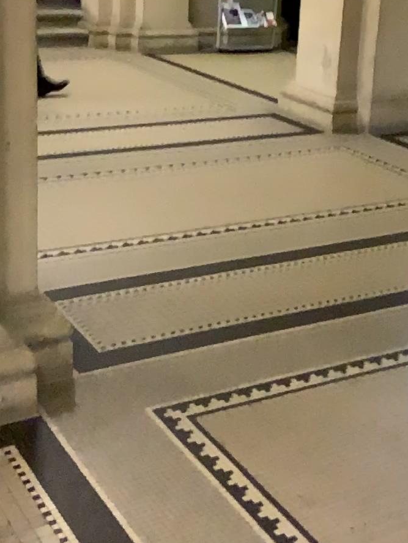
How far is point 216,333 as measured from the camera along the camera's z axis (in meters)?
3.73

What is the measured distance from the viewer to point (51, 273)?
4193 mm

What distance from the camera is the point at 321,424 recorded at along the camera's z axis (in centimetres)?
314

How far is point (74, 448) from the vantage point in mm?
2944

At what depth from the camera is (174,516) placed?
2653 millimetres

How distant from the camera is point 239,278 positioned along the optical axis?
4.25 m

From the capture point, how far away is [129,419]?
3112 mm

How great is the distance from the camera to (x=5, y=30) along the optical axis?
2.75 m
